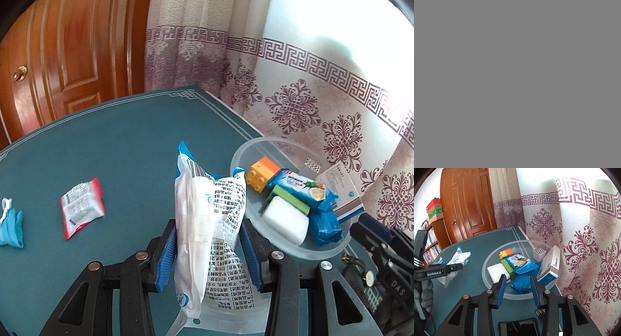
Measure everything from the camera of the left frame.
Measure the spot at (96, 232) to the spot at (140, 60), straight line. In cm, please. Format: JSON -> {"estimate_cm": 78.8}
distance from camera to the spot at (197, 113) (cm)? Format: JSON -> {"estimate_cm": 38.4}
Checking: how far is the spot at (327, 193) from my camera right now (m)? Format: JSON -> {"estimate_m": 0.198}
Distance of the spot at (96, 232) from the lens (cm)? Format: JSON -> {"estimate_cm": 16.2}
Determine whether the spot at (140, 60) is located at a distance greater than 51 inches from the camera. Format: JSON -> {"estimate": false}
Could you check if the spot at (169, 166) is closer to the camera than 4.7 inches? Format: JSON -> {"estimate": false}
